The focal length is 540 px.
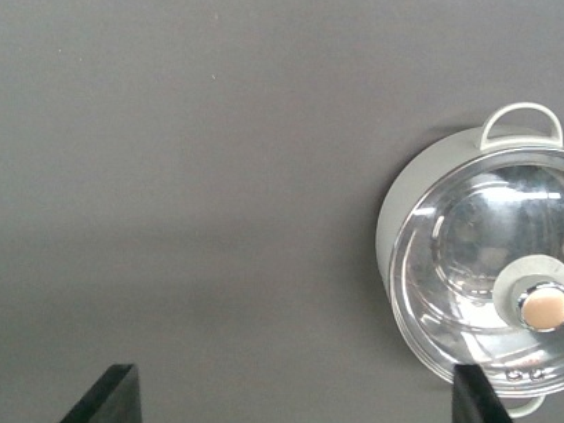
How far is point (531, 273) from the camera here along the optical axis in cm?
42.2

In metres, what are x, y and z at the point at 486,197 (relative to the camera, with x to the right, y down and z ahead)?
(0.212, -0.014, 0.539)

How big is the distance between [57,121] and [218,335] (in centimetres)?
30.7

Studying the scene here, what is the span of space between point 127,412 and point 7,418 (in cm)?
67.8

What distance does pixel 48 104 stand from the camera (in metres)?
0.596

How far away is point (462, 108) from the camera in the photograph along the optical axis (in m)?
0.555

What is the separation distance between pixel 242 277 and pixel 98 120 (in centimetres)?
23.8

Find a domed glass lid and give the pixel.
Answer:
[524, 276]

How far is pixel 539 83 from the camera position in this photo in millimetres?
540

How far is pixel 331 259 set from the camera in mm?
616

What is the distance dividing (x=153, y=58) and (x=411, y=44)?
27.3cm

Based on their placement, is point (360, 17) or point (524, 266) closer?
point (524, 266)

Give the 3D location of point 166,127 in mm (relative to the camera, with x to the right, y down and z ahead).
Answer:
(-126, -92, 591)

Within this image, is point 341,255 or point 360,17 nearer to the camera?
point 360,17

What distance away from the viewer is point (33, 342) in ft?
2.234

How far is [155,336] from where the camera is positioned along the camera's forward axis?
0.664 metres

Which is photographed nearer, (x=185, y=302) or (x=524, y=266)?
(x=524, y=266)

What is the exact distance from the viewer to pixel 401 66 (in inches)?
21.65
